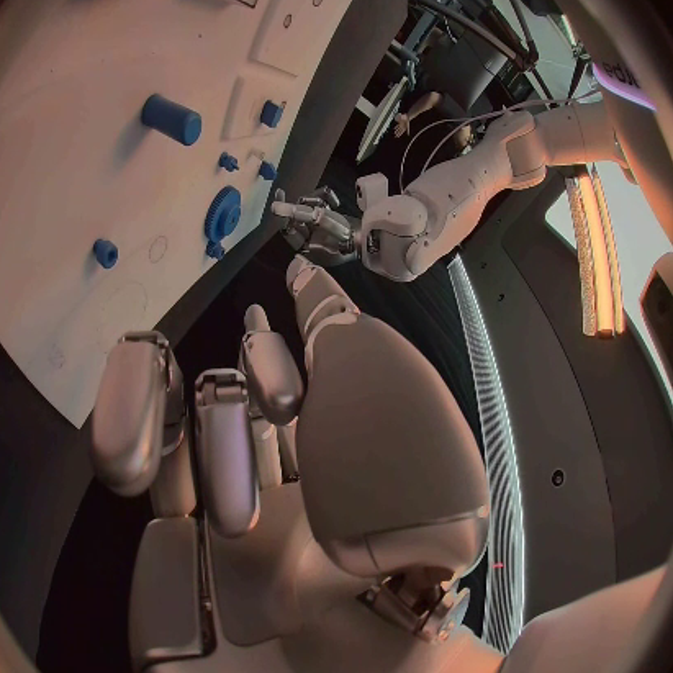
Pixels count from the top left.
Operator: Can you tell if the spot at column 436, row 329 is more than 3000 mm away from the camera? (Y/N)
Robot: N.
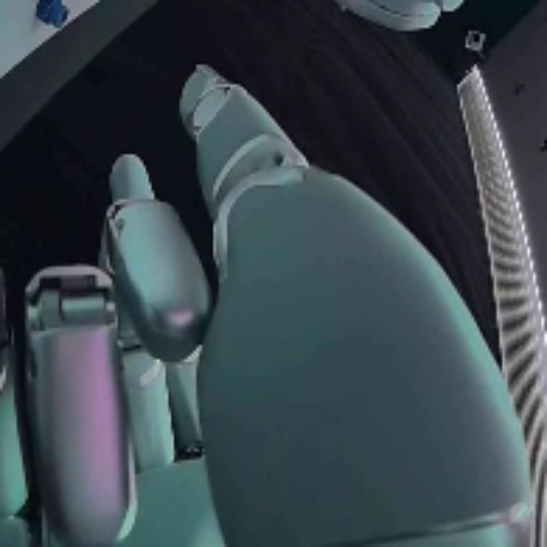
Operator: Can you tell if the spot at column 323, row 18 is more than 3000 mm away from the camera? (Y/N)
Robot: N.
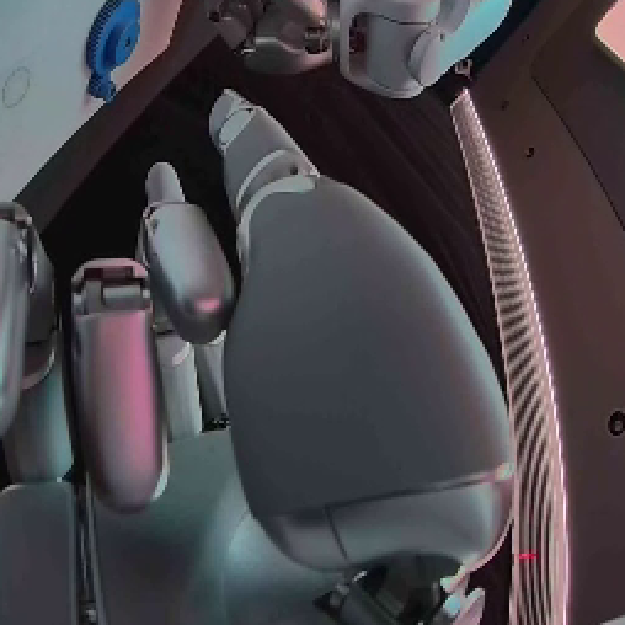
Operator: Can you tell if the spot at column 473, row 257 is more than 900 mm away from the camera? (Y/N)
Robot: Y.
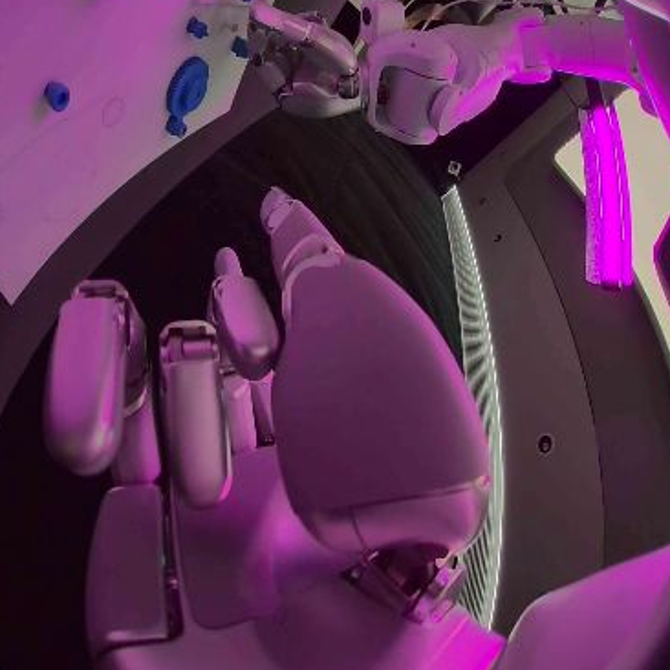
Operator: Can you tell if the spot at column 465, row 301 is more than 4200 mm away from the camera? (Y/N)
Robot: N.
